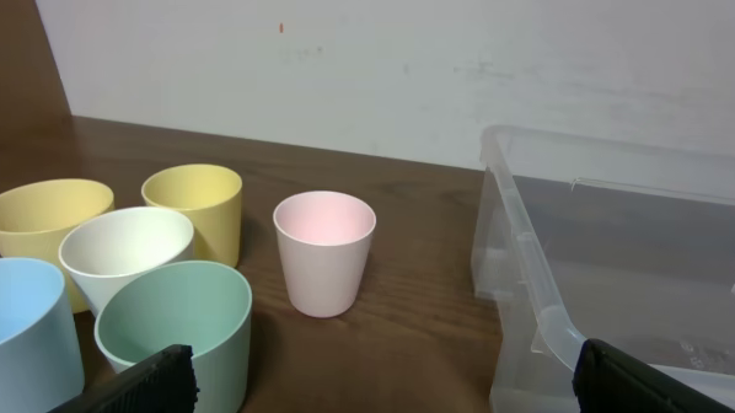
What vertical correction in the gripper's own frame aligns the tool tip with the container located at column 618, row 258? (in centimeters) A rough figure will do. down by 15 centimeters
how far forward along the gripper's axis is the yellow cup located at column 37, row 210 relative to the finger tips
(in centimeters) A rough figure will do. about 21 centimeters
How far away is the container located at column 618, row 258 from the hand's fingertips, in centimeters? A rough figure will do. about 41 centimeters
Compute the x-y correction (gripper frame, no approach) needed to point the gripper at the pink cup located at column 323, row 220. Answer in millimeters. left by 46 millimeters and down by 77 millimeters
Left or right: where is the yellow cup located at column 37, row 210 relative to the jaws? left
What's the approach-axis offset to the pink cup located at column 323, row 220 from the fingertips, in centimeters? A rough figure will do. about 24 centimeters
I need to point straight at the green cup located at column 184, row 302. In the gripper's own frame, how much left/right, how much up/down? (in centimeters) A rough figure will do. left by 12 centimeters and down by 9 centimeters
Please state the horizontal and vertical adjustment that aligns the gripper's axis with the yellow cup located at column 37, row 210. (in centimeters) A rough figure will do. left by 26 centimeters and down by 5 centimeters
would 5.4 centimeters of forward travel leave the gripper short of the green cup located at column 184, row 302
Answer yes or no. yes
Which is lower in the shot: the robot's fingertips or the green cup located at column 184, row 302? the robot's fingertips
